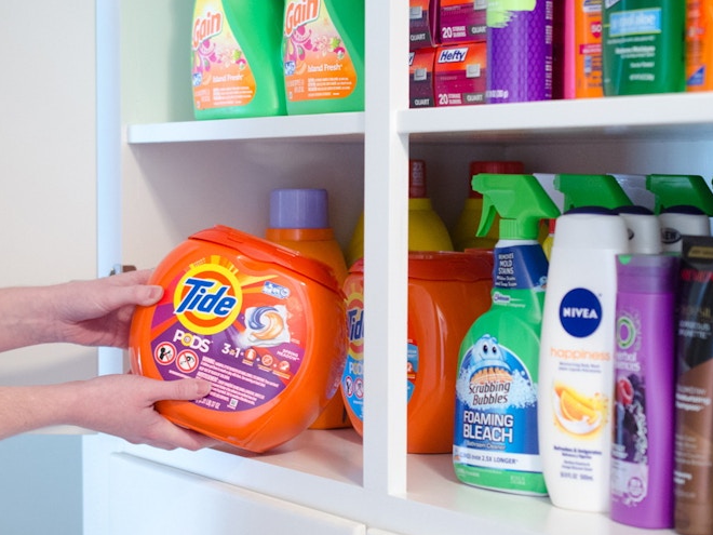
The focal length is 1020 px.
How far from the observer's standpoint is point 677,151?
140 cm

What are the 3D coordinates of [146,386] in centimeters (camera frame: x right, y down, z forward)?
(-26, 14, 126)

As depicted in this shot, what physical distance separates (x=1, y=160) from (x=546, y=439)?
0.85 m

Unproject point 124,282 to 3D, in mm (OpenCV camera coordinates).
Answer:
(-312, 20, 1386)

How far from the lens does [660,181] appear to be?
1198 mm

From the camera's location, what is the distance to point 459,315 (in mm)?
1365

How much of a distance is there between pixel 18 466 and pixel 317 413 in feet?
1.79

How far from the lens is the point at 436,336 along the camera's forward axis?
4.45 ft

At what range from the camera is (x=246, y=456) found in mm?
1355

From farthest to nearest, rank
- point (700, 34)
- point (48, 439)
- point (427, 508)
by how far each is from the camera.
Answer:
point (48, 439) > point (427, 508) > point (700, 34)

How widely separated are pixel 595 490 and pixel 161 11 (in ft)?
3.09

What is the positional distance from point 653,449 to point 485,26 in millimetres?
522

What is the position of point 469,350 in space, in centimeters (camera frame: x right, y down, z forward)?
(14, 10, 121)

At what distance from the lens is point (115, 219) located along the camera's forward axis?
150 cm

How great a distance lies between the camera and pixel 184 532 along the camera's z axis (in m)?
1.39

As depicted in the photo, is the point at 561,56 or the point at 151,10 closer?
the point at 561,56

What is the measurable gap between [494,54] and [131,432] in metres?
0.64

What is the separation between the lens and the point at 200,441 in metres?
1.30

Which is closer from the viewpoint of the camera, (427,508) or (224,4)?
(427,508)

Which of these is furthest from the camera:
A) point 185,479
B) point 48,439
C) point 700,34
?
point 48,439

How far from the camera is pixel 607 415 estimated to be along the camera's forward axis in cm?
106

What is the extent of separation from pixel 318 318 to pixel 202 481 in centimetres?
29

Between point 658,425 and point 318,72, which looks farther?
point 318,72
